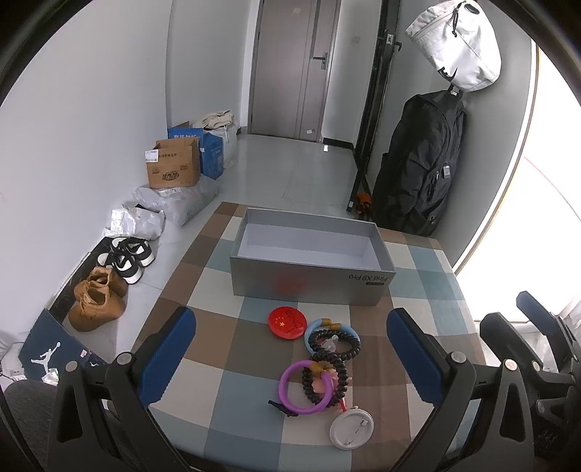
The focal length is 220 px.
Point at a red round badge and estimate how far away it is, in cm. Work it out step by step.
Position in the image: (286, 322)
Endpoints: (267, 323), (307, 323)
Size in the image = 307 - 267 = 40 px
Real size ≈ 4.2 cm
Distance from the camera = focal length * real size / size in the image = 220 * 4.2 / 40 = 23.1 cm
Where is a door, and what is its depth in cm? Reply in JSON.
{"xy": [290, 69], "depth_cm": 178.8}
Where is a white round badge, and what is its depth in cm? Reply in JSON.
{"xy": [351, 428], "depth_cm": 14.3}
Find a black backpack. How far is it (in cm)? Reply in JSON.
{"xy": [421, 163], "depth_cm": 43.6}
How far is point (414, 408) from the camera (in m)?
0.16
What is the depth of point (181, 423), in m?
0.13
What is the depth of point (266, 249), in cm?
31.5
